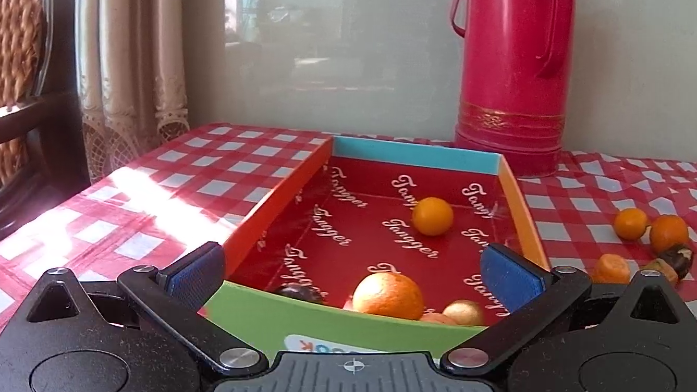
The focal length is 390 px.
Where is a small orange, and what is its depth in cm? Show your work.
Location: (431, 213)
Opposite edges: (412, 216), (453, 216)
Apparent size = 453 − 412 = 41 px
True size ≈ 3.4 cm
Distance = focal length × true size ÷ apparent size = 390 × 3.4 ÷ 41 = 32.3 cm
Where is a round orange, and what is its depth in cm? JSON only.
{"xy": [384, 293], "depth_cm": 19.7}
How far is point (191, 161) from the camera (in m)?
0.461
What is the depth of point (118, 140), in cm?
55.9
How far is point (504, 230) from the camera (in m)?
0.290
